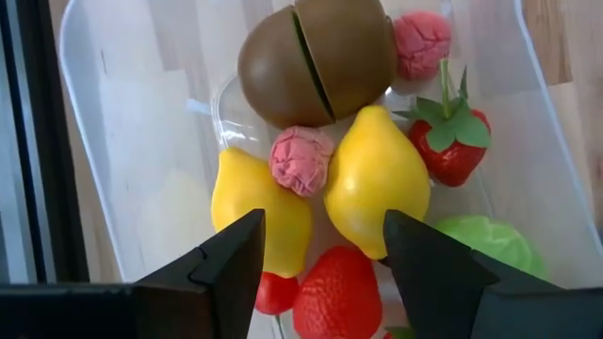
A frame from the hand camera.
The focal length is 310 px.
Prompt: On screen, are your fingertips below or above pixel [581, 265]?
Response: above

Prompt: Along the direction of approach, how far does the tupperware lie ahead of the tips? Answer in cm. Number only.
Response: 9.3

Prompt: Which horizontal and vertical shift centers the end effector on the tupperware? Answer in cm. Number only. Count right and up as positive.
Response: (-10.1, 6.2)

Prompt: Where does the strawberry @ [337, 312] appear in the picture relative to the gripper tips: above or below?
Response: below

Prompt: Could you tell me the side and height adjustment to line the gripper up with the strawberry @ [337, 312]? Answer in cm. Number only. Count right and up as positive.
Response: (0.3, -3.9)

